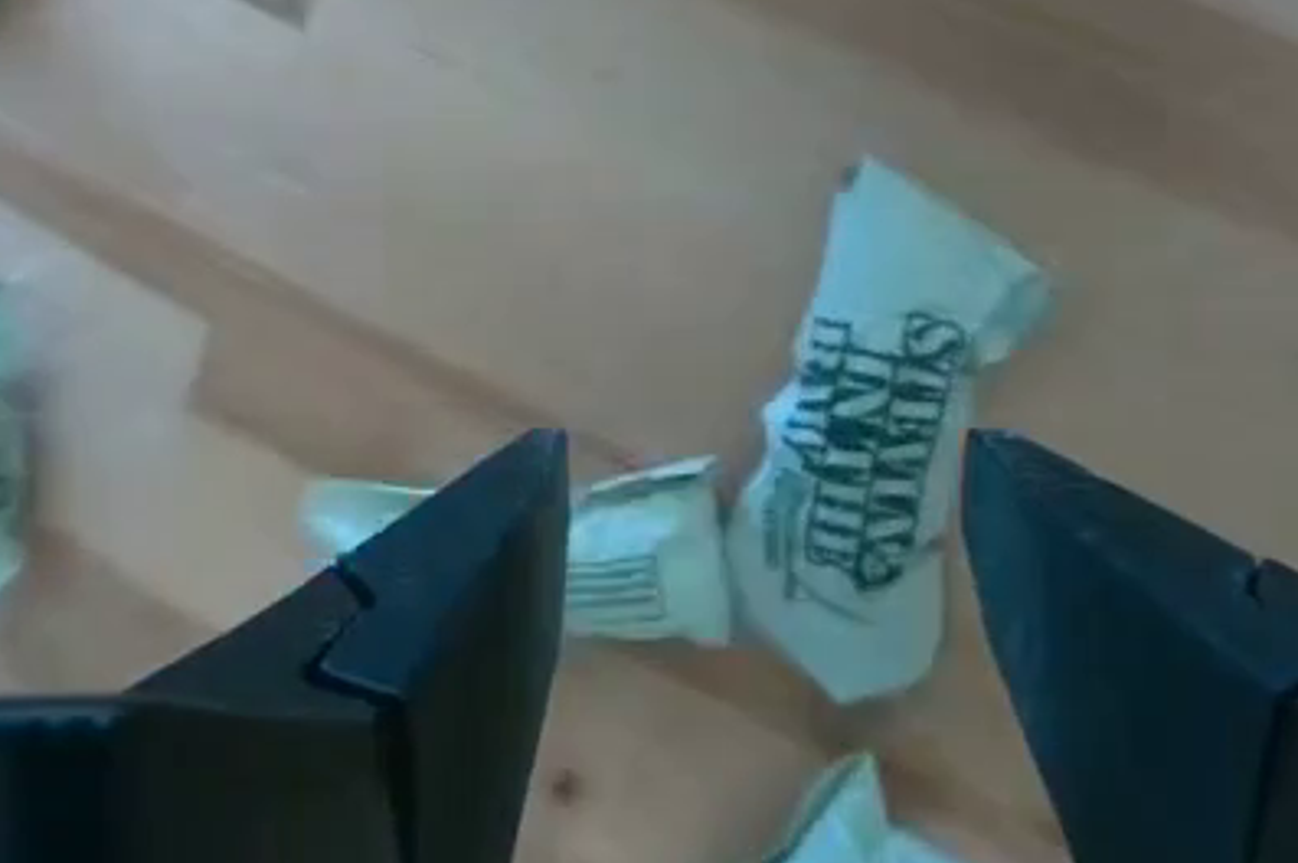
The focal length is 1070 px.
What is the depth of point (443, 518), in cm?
8.3
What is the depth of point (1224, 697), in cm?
6.7
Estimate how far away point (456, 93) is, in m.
0.134
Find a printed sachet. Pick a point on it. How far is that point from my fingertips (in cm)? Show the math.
Where the fingertips would meet: at (794, 485), depth: about 10.9 cm
Printed sachet: at (868, 459), depth: about 11.5 cm
Forward = object depth - fingertip depth = 11.5 - 10.9 = 0.6 cm
Right of the fingertips: about 0.9 cm
Down from the fingertips: about -0.2 cm
Straight-line distance = sqrt(forward^2 + right^2 + down^2) = sqrt(0.6^2 + 0.9^2 + (-0.2)^2) = 1.1 cm
